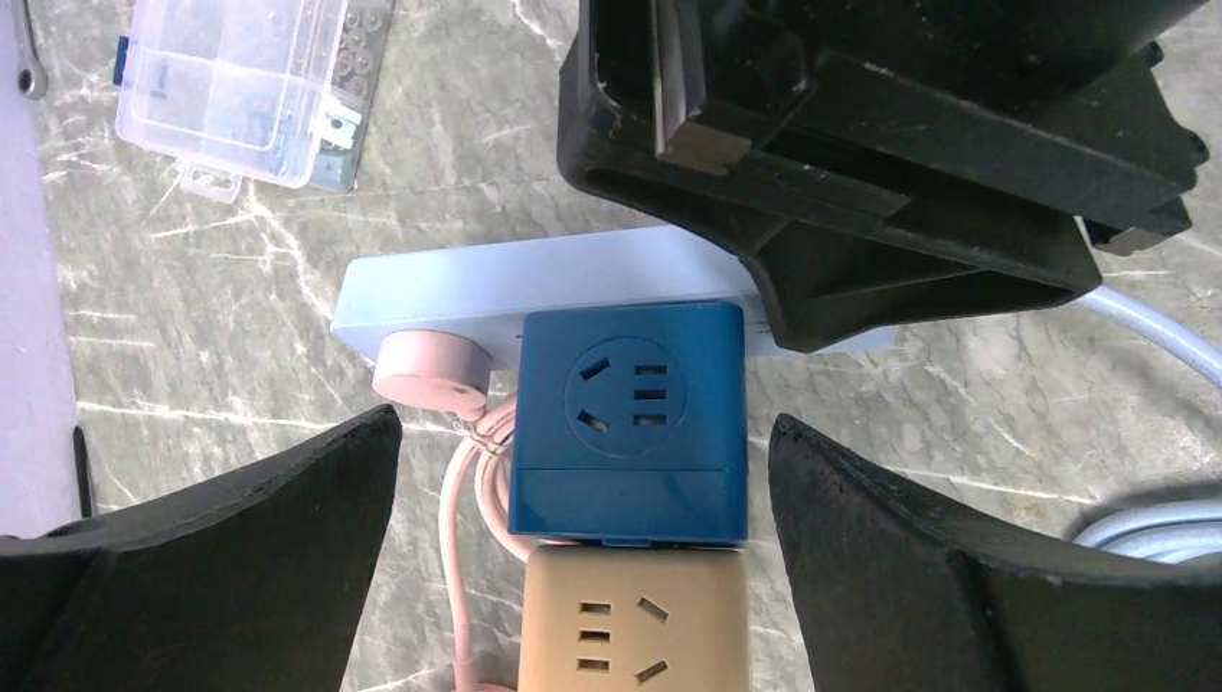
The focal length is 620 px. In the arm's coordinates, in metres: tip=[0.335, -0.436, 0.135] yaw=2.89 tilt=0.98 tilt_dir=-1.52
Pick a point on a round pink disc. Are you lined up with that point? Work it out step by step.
Round pink disc: at (425, 372)
Going straight down, the gripper lands at: (592, 421)
Error right in the picture ≈ -0.060 m
Error up in the picture ≈ 0.011 m
Picture right, in the arm's axes = (cos(yaw), sin(yaw)) = (cos(2.89), sin(2.89)) = (-0.969, 0.249)
Picture up, in the arm's axes = (-sin(yaw), cos(yaw)) = (-0.249, -0.969)
Move = error right × picture right + error up × picture up = -0.060 × (-0.969, 0.249) + 0.011 × (-0.249, -0.969) = (0.055, -0.026) m
New position = tip + move = (0.335, -0.436) + (0.055, -0.026) = (0.390, -0.462) m
Distance to move = √(0.055² + (-0.026)²) = 0.061 m
Lined up (within 0.02 m)? 0.061 ≥ 0.02, so no
